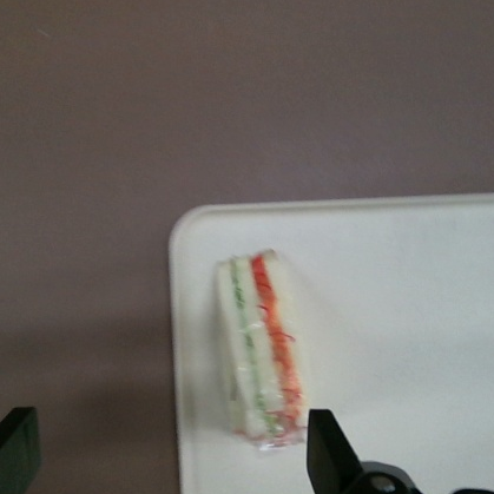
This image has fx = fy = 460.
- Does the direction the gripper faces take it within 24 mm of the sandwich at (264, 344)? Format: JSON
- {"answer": false}
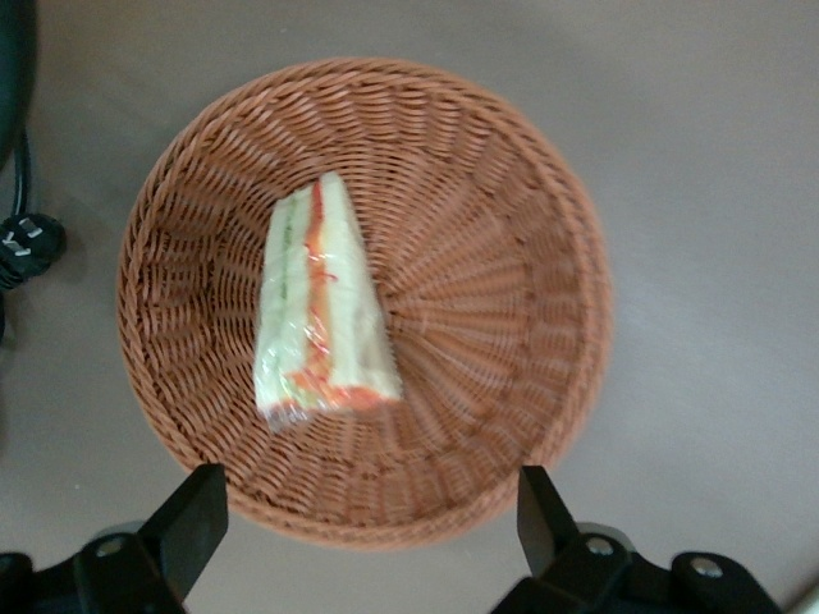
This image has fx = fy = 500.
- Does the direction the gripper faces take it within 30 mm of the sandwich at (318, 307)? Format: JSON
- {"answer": false}
